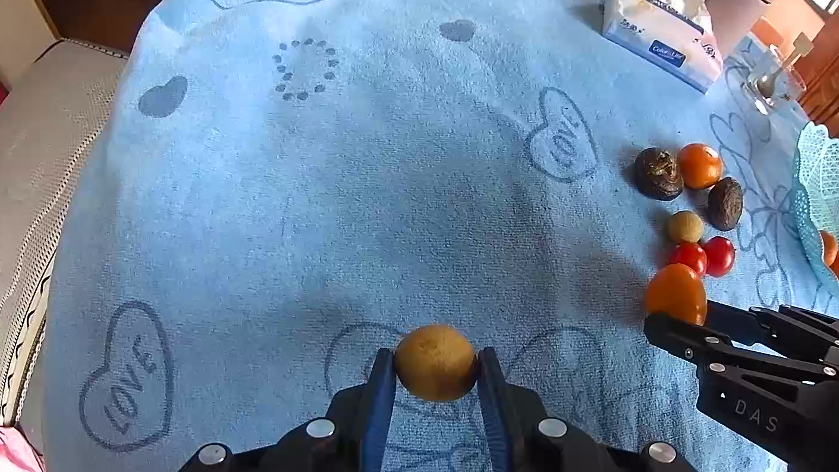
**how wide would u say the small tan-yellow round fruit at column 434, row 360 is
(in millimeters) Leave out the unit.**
26

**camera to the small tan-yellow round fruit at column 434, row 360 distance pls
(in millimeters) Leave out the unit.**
109

